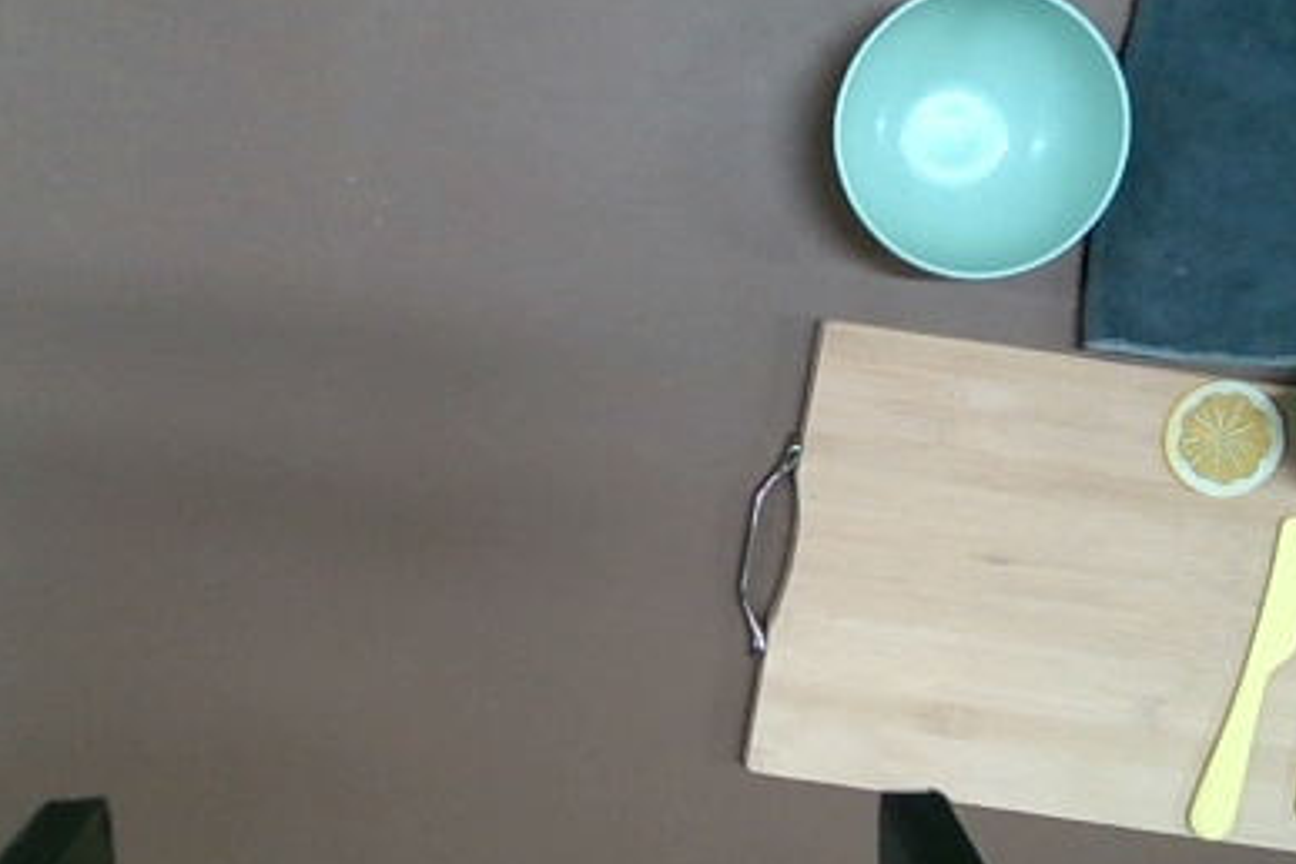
Which direction, right or left, gets the cutting board at column 1016, row 614 over to the lemon slice?
right

Is the lemon slice narrow enough for fingers limited to a 13 cm opening?
yes

